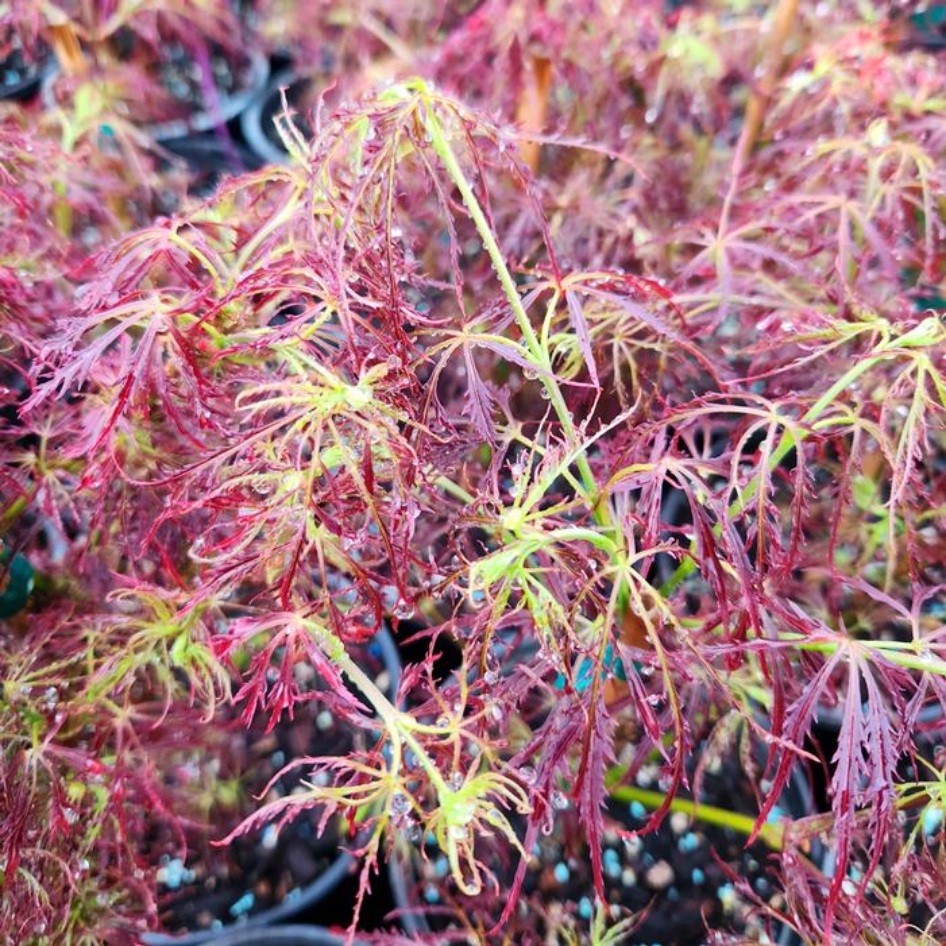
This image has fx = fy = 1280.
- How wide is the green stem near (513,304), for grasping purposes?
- 3 mm.
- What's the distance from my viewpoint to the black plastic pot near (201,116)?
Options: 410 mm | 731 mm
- 731 mm
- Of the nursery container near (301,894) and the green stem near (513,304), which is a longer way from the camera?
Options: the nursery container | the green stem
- the nursery container
